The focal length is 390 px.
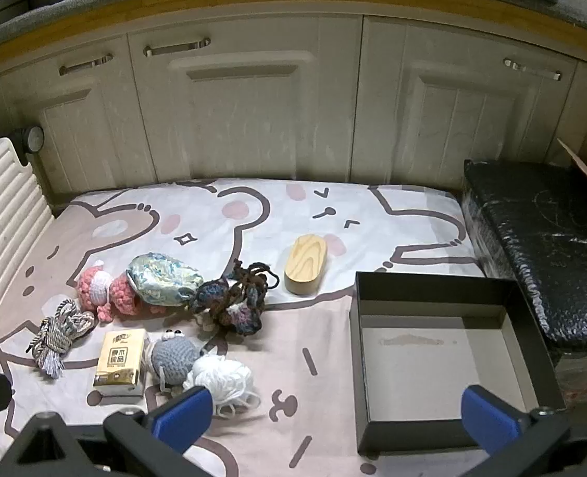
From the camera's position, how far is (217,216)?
0.606m

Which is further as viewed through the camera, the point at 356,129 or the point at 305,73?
the point at 356,129

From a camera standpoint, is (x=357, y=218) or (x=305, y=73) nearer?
(x=305, y=73)

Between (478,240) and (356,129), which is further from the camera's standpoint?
(356,129)

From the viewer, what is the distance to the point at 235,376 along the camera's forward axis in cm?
33.9

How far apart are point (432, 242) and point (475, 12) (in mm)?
350

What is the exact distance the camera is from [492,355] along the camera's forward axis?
0.395 m

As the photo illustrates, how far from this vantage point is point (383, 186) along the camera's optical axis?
0.649m

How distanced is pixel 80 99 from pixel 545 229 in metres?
0.756

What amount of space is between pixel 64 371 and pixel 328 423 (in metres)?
0.322

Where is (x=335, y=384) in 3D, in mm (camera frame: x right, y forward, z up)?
(41, 376, -149)

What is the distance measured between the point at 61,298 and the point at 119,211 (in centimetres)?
19.7

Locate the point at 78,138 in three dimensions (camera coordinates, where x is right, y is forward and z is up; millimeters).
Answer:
(-400, 626, 195)

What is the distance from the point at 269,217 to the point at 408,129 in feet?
0.861

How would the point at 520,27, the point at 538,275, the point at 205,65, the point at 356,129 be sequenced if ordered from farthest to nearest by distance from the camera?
the point at 356,129 → the point at 205,65 → the point at 520,27 → the point at 538,275

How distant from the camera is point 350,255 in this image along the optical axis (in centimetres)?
53.0

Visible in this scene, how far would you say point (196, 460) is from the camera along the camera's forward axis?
1.032ft

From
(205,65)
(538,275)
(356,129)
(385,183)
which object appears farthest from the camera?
(385,183)

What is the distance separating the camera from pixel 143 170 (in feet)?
2.219

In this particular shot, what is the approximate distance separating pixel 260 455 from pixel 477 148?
1.860 ft

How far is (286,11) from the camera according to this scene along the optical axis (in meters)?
0.471

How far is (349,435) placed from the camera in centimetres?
33.1

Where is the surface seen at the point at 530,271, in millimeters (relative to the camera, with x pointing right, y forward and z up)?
(281, 401, -32)
